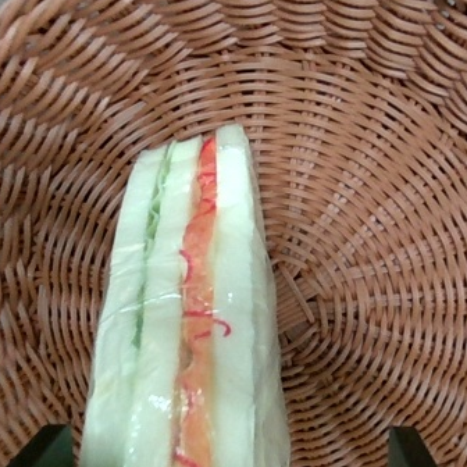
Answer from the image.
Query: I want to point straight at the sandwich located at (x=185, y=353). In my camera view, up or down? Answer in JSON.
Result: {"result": "up"}
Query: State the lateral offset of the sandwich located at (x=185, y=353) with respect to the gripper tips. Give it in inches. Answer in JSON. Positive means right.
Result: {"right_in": -0.5}
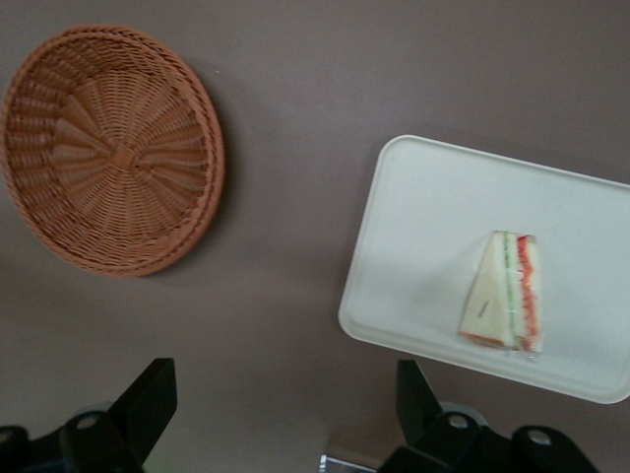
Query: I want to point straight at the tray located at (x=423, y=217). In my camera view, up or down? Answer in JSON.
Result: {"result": "up"}
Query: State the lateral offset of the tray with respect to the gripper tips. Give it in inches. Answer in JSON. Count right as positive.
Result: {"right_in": 5.7}
